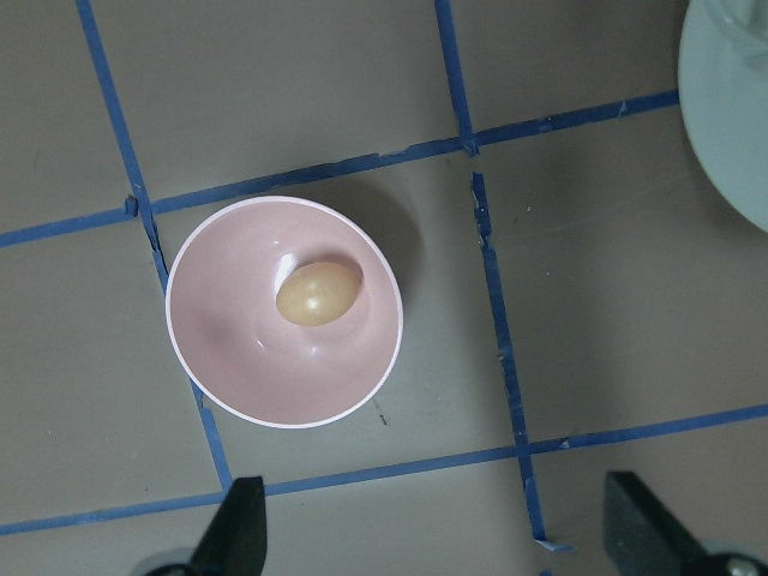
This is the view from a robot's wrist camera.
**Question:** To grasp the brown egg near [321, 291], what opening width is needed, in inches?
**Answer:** approximately 1.9 inches

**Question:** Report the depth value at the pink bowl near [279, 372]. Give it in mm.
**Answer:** approximately 398 millimeters

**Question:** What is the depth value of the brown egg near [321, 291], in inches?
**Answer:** approximately 14.7 inches

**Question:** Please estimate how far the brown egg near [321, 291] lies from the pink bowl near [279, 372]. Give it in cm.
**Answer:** approximately 7.2 centimeters

